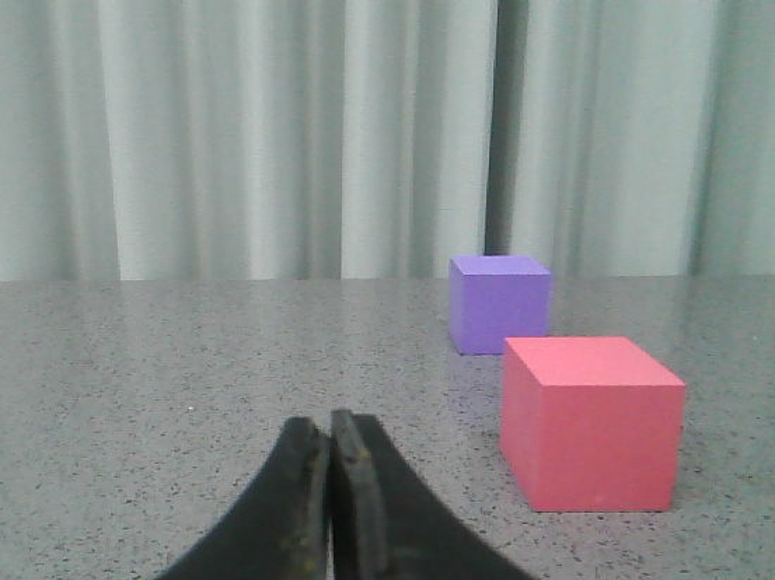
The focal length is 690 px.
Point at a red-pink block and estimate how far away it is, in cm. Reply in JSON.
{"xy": [593, 409], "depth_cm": 29.2}
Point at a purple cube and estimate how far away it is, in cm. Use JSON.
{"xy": [499, 293], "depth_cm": 48.2}
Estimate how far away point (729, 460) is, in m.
0.348
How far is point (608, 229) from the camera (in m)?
0.733
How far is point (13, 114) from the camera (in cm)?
68.8
